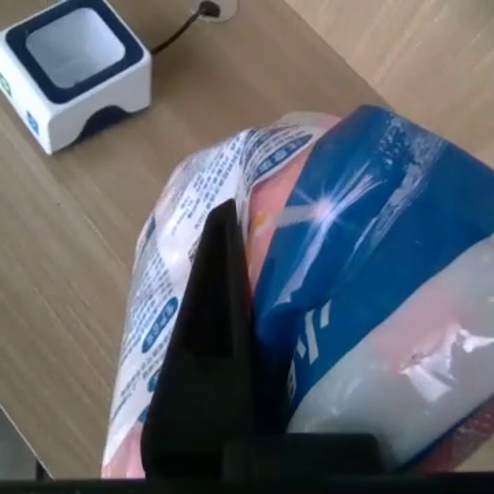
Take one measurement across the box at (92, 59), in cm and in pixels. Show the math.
True span ≈ 12.3 cm
Edge pixels: (11, 101), (137, 37)
Span in the image = √((137 − 11)² + (101 − 37)²) = 141 px
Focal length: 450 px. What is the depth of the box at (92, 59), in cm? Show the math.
Depth = focal length × true span / span in the image = 450 × 12.3 / 141 = 39.3 cm
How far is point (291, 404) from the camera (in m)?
0.077
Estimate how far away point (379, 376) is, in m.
0.067
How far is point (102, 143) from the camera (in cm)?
41.8
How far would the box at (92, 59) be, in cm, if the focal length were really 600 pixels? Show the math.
Depth = focal length × true span / span in the image = 600 × 12.3 / 141 = 52.3 cm
